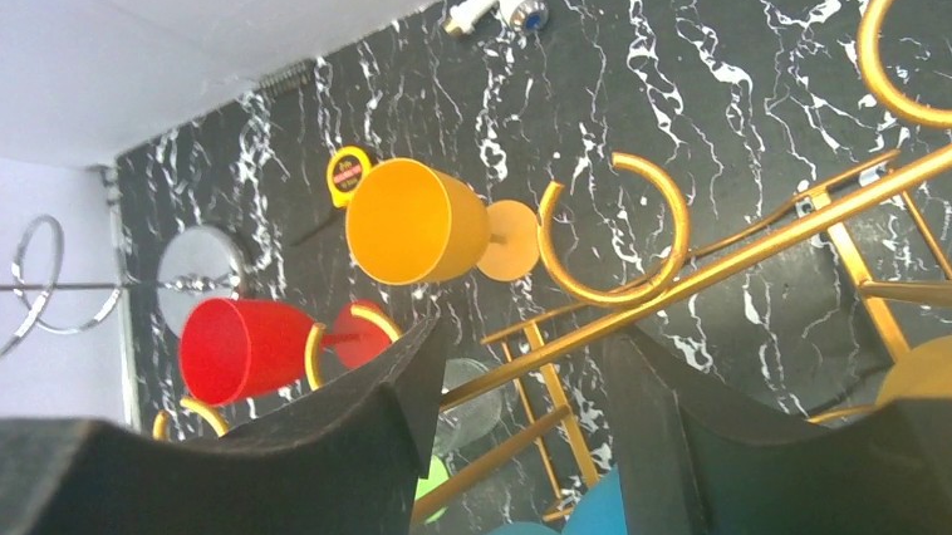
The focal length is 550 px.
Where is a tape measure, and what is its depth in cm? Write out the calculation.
Pixel: (351, 165)
Opposite edges: (330, 195), (360, 148)
Apparent span = sqrt((360 - 330)^2 + (195 - 148)^2) = 56 px
True span ≈ 5.8 cm
Distance from the camera = focal length * true span / apparent span = 550 * 5.8 / 56 = 57.0 cm
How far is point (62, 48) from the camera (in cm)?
52.7
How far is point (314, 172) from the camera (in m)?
0.60
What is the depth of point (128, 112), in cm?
65.5
